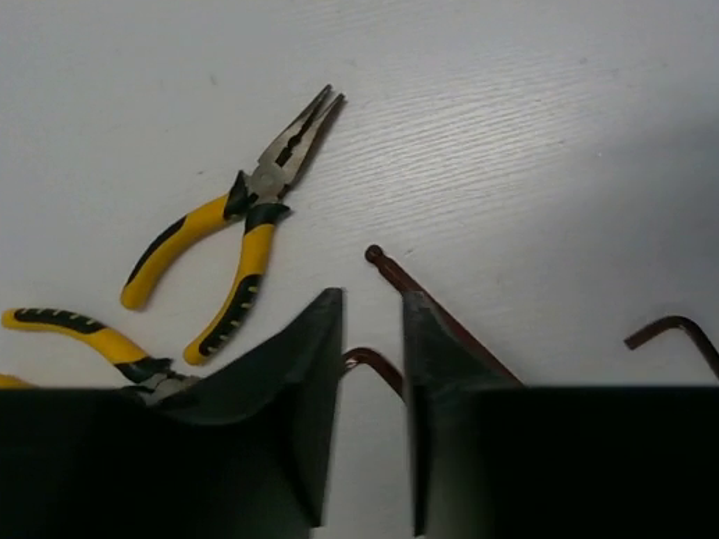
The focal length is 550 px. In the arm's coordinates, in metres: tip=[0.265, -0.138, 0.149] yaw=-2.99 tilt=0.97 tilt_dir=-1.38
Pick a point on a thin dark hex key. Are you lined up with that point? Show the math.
Thin dark hex key: pixel (672, 322)
Where the gripper would land if lowered vertically: (399, 295)
Offset right in the picture ~ 0.137 m
Offset up in the picture ~ -0.013 m
Picture right, in the arm's axes = (cos(yaw), sin(yaw)) = (cos(-2.99), sin(-2.99)) = (-0.989, -0.151)
Picture up, in the arm's axes = (-sin(yaw), cos(yaw)) = (0.151, -0.989)
Move = offset right * picture right + offset up * picture up = 0.137 * (-0.989, -0.151) + (-0.013) * (0.151, -0.989) = (-0.137, -0.008) m
New position = tip + move = (0.265, -0.138) + (-0.137, -0.008) = (0.128, -0.146) m
Distance to move = sqrt((-0.137)**2 + (-0.008)**2) = 0.137 m
Lined up (within 0.02 m)? 0.137 >= 0.02, so no
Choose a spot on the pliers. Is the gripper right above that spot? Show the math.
Pliers: pixel (255, 194)
Where the gripper would land if lowered vertically: (399, 295)
Offset right in the picture ~ -0.075 m
Offset up in the picture ~ 0.052 m
Picture right, in the arm's axes = (cos(yaw), sin(yaw)) = (cos(-2.99), sin(-2.99)) = (-0.989, -0.151)
Picture up, in the arm's axes = (-sin(yaw), cos(yaw)) = (0.151, -0.989)
Move = offset right * picture right + offset up * picture up = -0.075 * (-0.989, -0.151) + 0.052 * (0.151, -0.989) = (0.082, -0.040) m
New position = tip + move = (0.265, -0.138) + (0.082, -0.040) = (0.347, -0.178) m
Distance to move = sqrt(0.082**2 + (-0.040)**2) = 0.091 m
Lined up (within 0.02 m)? 0.091 >= 0.02, so no
